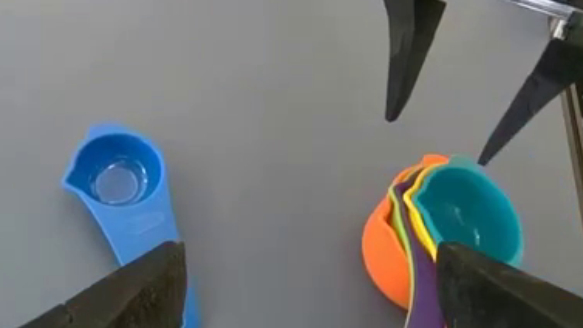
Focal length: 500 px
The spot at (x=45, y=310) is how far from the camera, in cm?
About 26.8 cm from the camera.
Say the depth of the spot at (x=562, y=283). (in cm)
Close to 37.1 cm.
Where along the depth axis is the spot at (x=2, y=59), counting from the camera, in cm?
It's about 33.3 cm away.
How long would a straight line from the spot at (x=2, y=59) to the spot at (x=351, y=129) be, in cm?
Somewhere around 25.6 cm.
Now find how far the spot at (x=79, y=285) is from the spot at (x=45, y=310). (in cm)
They're about 2.2 cm apart.
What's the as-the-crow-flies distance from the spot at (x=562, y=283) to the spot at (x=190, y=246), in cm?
My estimate is 26.9 cm.
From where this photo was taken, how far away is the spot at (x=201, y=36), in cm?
That's 40.0 cm.
